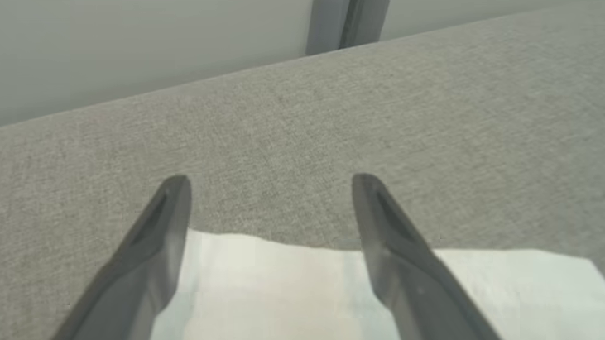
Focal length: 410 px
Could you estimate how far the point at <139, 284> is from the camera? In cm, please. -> 7.2 cm
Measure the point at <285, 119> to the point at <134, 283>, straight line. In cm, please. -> 9.7 cm
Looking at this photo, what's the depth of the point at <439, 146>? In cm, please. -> 15.2 cm
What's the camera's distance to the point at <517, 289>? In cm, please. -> 12.0 cm
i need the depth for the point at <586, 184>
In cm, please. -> 14.9 cm
